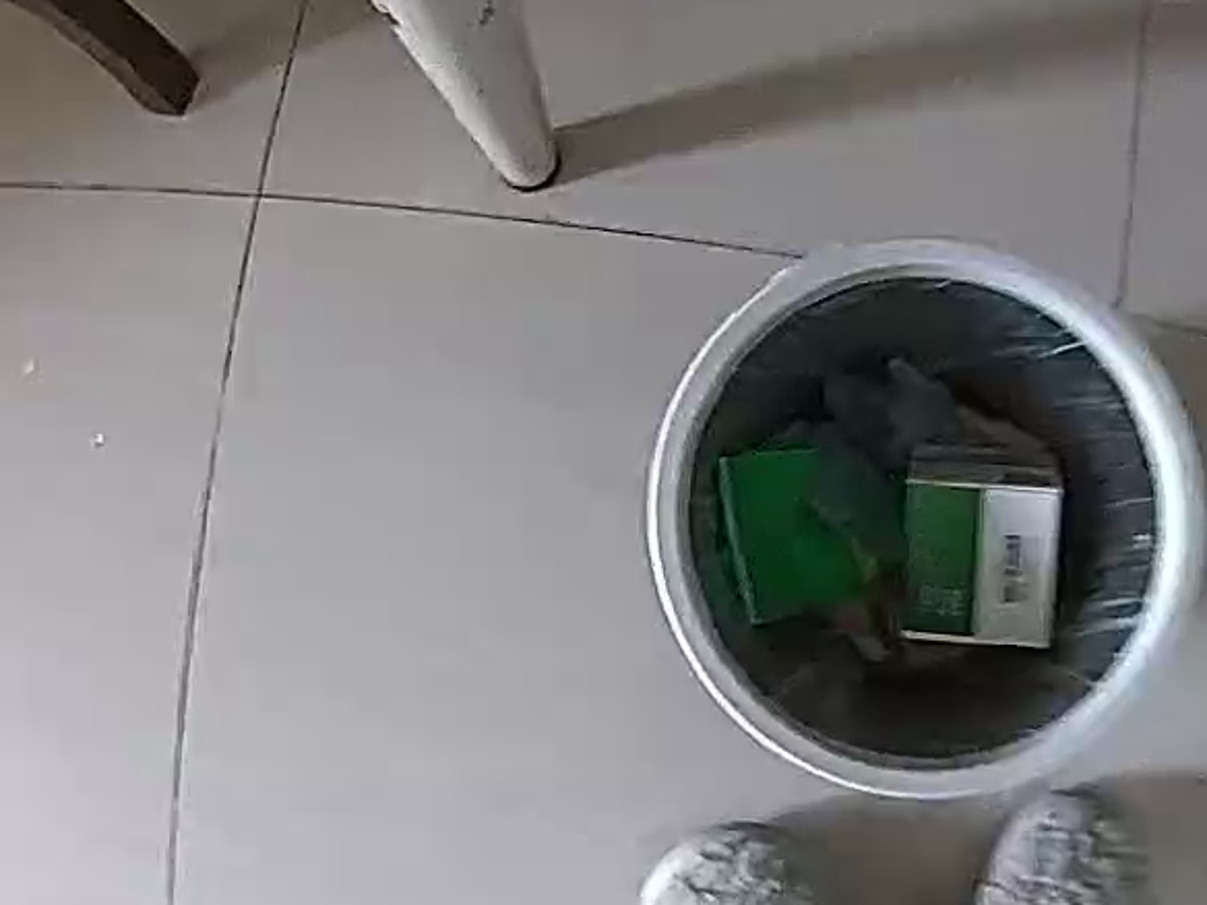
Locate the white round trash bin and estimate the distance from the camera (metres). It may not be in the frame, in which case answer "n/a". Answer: x=1137, y=534, 0.60m
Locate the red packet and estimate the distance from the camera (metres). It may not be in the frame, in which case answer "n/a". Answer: n/a
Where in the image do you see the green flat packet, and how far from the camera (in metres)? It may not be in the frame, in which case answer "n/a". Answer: x=786, y=534, 0.65m
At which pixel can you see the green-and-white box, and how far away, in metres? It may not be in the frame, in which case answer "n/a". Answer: x=980, y=556, 0.63m
